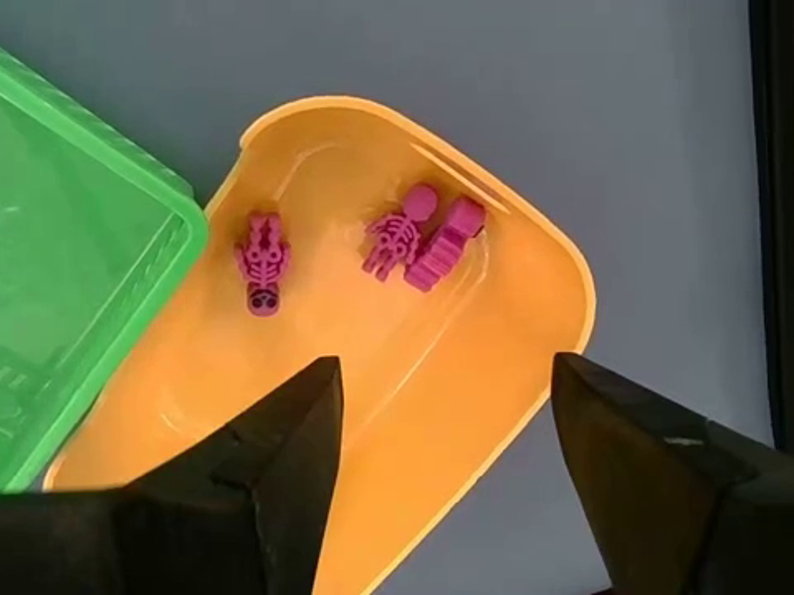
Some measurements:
From the camera's view, is it false that the pink trinket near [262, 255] is to the right of the gripper? Answer: yes
From the viewpoint of someone looking out from the camera, is the pink trinket on their left or right? Answer: left
